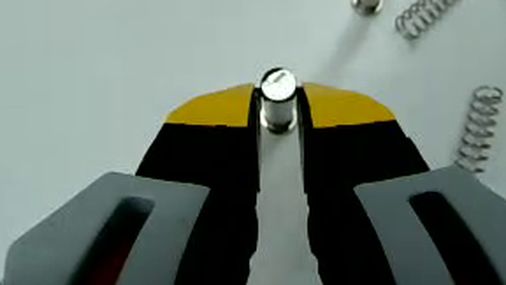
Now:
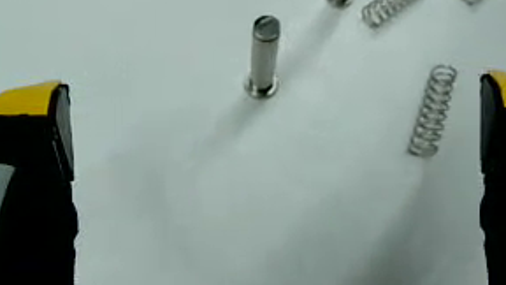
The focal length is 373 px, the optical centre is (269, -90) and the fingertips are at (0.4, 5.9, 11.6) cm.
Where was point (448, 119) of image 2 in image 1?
[492, 149]
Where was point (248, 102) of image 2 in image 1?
[270, 137]
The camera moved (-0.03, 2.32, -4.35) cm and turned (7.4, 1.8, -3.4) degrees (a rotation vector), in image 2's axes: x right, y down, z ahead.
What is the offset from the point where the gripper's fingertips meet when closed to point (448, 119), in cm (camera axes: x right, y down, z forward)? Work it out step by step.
In image 1: (492, 149)
Lens distortion: too large to triangulate
Depth by eye ≈ 16.8 cm
Right of the camera ≈ 10.1 cm
Down from the camera ≈ 11.7 cm
From the fingertips = (right, down, depth) − fingertips = (10.1, 11.7, 16.8) − (0.4, 5.9, 11.6) = (9.7, 5.8, 5.2) cm
Between the fingers? no
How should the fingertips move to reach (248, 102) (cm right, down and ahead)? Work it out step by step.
In image 1: (270, 137)
Lens distortion: too large to triangulate
Depth by eye ≈ 17.7 cm
Right of the camera ≈ -1.1 cm
Down from the camera ≈ 10.1 cm
From the fingertips = (right, down, depth) − fingertips = (-1.1, 10.1, 17.7) − (0.4, 5.9, 11.6) = (-1.5, 4.2, 6.1) cm
Between the fingers? no
